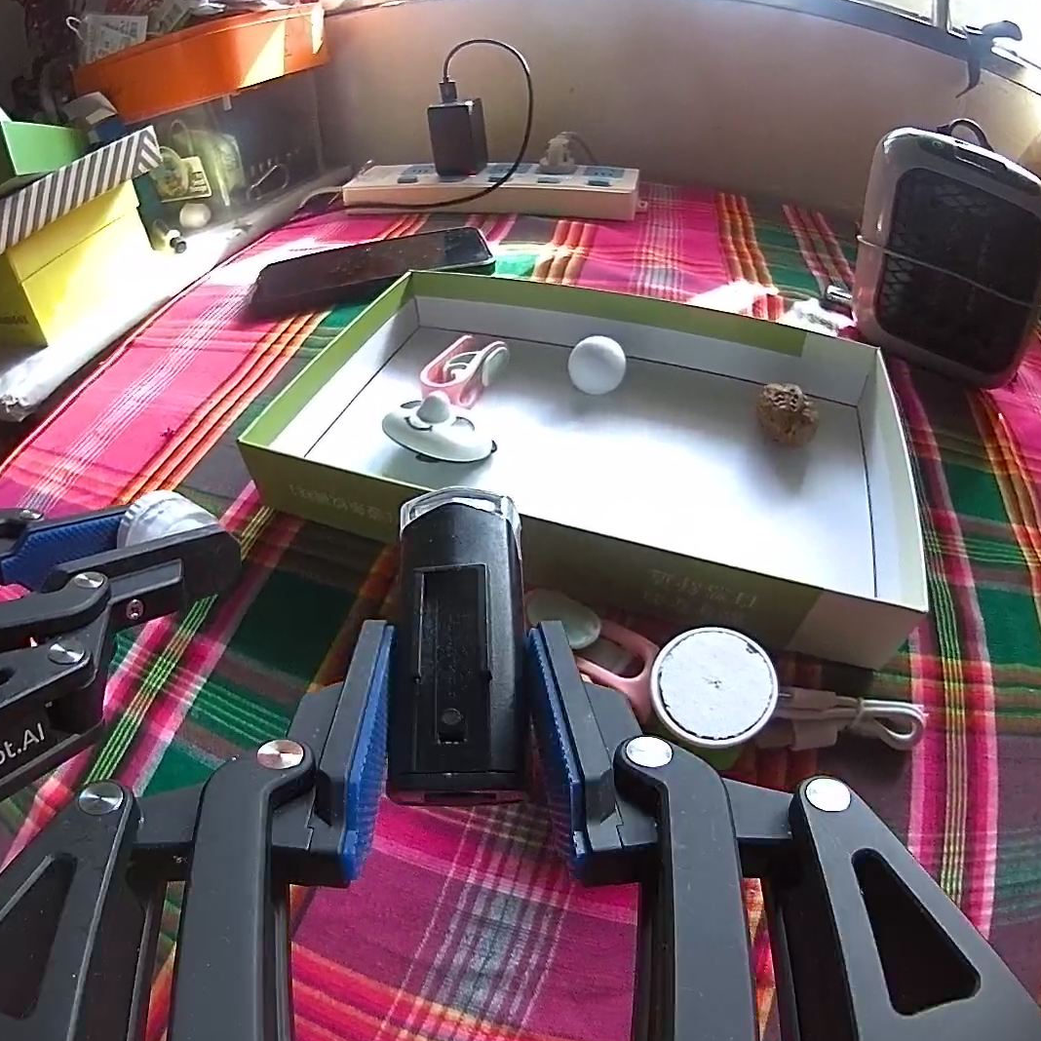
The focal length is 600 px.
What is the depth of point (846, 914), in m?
0.043
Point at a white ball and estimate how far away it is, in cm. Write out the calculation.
Pixel: (596, 363)
Opposite edges: (597, 335), (597, 395)
Size in the image = 395 - 335 = 60 px
True size ≈ 2.6 cm
Distance from the camera = focal length * true size / size in the image = 600 * 2.6 / 60 = 26.0 cm
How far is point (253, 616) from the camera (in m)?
0.204
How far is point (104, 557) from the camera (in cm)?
12.2
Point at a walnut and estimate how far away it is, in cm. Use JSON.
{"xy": [785, 410], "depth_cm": 21.6}
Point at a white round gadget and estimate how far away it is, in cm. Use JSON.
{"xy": [436, 428], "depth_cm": 22.7}
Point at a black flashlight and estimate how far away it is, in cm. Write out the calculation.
Pixel: (453, 626)
Opposite edges: (397, 643), (523, 643)
Size in the image = 523 - 397 = 126 px
True size ≈ 2.4 cm
Distance from the camera = focal length * true size / size in the image = 600 * 2.4 / 126 = 11.4 cm
